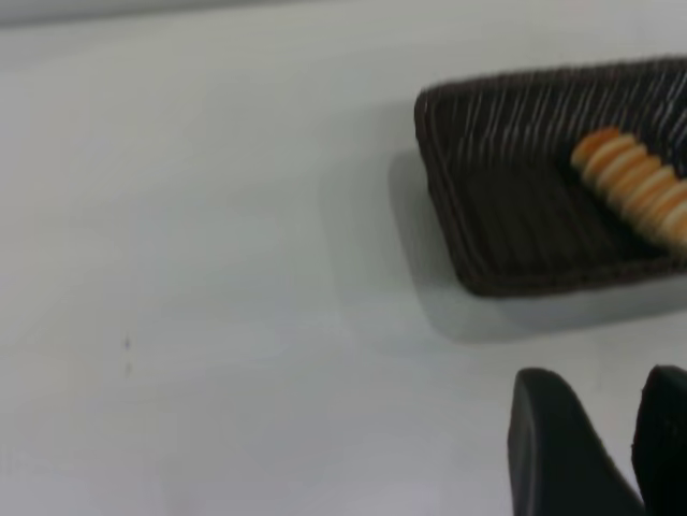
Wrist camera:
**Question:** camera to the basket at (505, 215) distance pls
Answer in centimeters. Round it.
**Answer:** The depth is 59 cm.

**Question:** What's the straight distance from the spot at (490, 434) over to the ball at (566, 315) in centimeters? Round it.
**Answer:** I can't answer that: there isn't a ball in the photo.

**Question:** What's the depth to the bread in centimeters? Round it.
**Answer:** 55 cm or so.

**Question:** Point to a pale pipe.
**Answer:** I don't see a pale pipe.

